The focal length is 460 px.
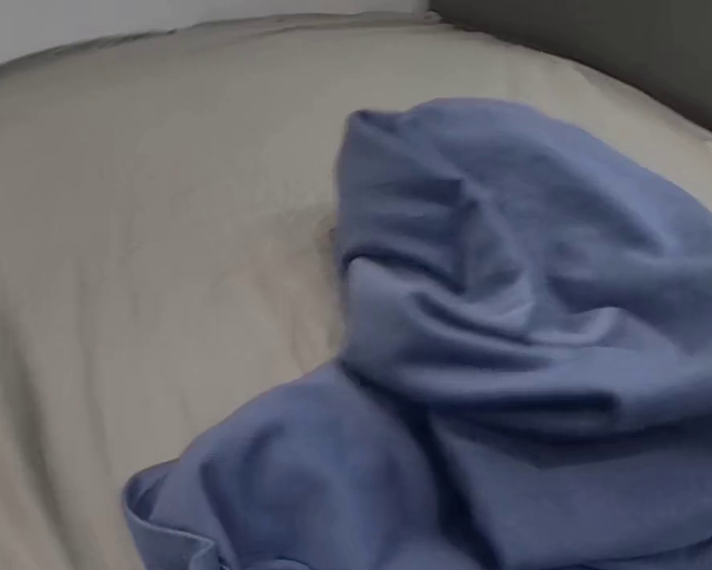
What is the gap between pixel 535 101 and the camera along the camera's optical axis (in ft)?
1.745

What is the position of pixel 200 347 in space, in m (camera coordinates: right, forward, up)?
(-0.058, 0.164, -0.023)

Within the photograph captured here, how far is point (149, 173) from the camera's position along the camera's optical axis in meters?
0.290

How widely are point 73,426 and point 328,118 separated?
333 mm

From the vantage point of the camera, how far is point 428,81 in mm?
536

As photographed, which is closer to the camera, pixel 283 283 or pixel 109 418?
pixel 109 418

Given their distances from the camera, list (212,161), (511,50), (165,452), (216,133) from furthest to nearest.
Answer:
(511,50) → (216,133) → (212,161) → (165,452)

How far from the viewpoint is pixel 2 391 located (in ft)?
0.445

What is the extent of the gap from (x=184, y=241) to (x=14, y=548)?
165 mm

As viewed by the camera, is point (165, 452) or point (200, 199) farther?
point (200, 199)

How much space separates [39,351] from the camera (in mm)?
154

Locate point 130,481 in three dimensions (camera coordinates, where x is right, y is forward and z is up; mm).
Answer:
(-62, 107, -54)

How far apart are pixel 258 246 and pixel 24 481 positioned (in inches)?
5.90

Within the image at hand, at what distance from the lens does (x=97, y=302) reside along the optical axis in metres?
0.181

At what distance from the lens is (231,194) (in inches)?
10.43

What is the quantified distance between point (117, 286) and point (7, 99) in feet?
2.149

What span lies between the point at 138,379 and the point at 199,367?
23 millimetres

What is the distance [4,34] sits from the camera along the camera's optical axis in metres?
0.799

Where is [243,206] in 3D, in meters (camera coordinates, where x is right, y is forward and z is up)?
(-0.061, 0.254, 0.045)

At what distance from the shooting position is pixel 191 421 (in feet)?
0.451

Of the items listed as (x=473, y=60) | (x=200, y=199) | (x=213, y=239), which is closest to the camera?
(x=213, y=239)

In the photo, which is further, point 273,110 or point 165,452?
point 273,110

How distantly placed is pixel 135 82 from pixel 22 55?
0.677 metres
